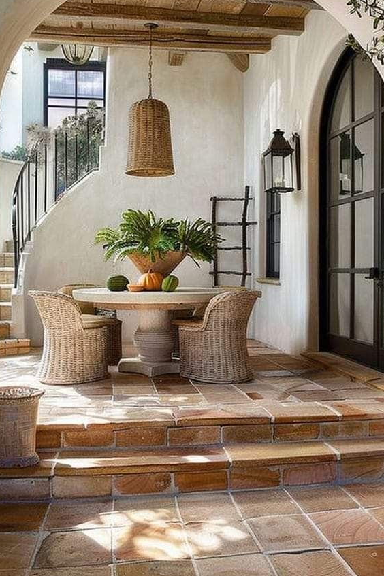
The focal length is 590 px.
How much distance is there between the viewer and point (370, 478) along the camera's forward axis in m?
3.07

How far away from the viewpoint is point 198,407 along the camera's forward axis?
11.4ft

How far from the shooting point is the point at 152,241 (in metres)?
4.55

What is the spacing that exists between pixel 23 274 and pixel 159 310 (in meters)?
2.25

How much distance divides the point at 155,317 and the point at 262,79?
311 cm

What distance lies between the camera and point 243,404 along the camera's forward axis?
3.53 metres

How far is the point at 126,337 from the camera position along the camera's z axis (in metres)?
6.65

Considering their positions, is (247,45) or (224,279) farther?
(224,279)

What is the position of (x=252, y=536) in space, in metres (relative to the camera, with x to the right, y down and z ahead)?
(0.25, 1.01, 2.47)

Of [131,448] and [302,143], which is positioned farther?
[302,143]

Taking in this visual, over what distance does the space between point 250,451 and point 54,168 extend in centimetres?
511

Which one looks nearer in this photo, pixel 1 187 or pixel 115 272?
pixel 115 272

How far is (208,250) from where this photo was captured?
464cm

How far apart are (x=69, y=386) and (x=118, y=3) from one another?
9.96ft

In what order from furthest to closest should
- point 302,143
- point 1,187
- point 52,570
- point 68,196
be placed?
point 1,187, point 68,196, point 302,143, point 52,570

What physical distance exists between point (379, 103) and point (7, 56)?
2.49m

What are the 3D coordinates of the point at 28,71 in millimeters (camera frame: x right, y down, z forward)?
(-2599, -3460, 9264)

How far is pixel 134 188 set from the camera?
6.67 m

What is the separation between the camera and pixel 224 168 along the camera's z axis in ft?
22.6

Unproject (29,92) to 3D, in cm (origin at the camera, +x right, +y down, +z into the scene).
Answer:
(-259, -312, 928)

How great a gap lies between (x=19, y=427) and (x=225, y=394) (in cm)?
142

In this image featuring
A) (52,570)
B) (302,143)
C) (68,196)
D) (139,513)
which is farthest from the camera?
(68,196)

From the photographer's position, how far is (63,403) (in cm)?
359
